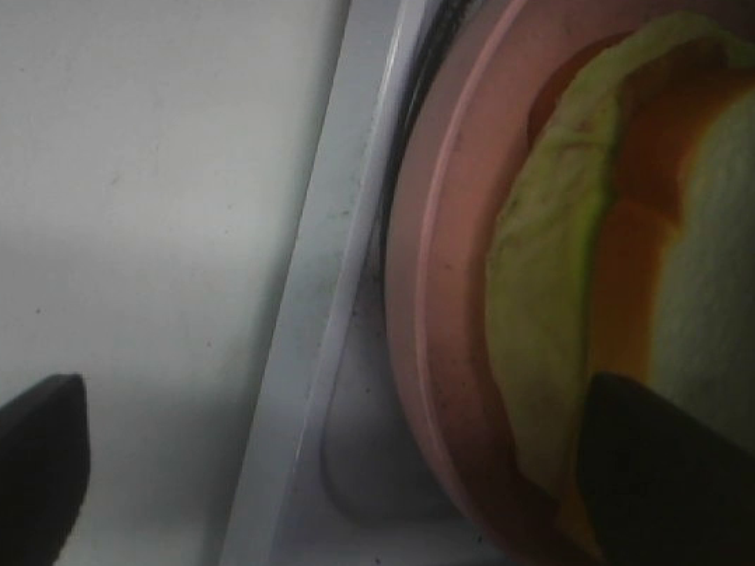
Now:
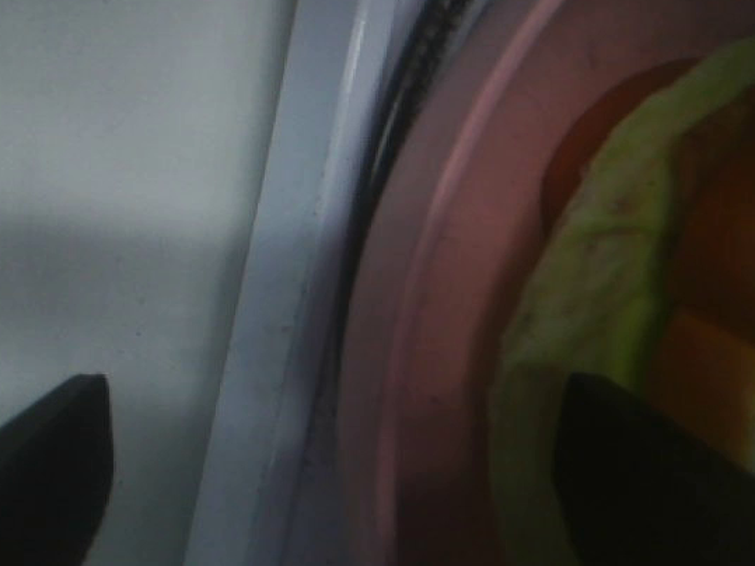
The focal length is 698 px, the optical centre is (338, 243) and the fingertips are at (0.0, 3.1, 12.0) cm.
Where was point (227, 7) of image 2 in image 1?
out of view
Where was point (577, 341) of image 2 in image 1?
[549, 221]
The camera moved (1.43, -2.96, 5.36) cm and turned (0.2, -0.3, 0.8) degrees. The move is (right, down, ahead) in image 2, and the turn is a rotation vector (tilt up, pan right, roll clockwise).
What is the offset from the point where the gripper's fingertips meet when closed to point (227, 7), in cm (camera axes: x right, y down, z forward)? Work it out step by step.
Same point in image 1: out of view, so can't triangulate
Estimated depth ≈ 17.2 cm
Right of the camera = (x - centre x) * depth / focal length = (227 - 338) * 17.2 / 698 = -2.7 cm
Down from the camera = (y - centre y) * depth / focal length = (7 - 243) * 17.2 / 698 = -5.8 cm
Offset = (right, down, depth) - fingertips = (-2.7, -5.8, 17.2) - (0.0, 3.1, 12.0) = (-2.7, -8.9, 5.2) cm
Is that point where the fingertips would close? no
